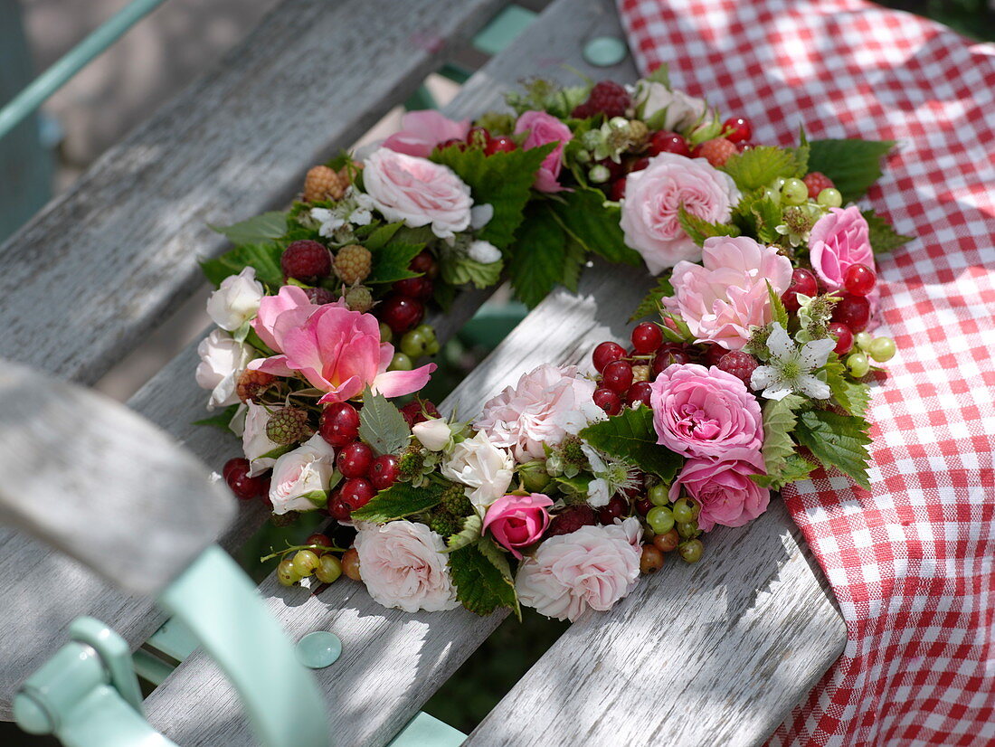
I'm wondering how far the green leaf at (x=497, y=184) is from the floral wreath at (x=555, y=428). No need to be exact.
6 in.
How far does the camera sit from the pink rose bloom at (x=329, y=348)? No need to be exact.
26 in.
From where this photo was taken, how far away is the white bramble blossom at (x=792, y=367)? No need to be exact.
26 in.
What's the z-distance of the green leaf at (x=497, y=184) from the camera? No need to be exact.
29 in.
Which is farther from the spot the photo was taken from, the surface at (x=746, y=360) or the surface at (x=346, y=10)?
The surface at (x=346, y=10).
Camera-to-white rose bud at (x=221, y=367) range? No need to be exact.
27 in.
